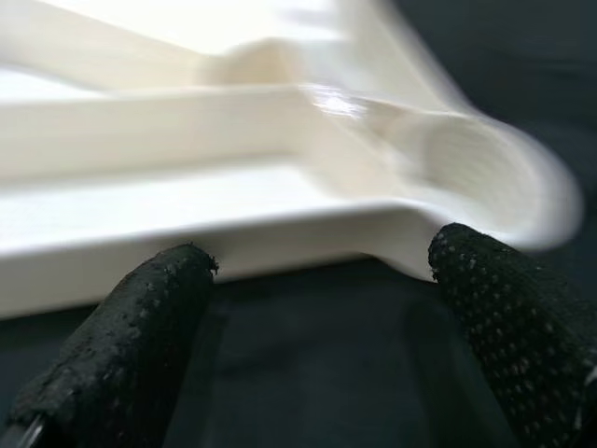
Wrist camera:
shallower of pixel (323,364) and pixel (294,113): pixel (323,364)
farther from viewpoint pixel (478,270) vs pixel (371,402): pixel (371,402)
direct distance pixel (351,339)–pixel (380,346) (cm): 0.9
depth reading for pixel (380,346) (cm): 11.8
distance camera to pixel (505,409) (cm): 7.6
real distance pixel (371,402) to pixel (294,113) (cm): 10.8
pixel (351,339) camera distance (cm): 11.9
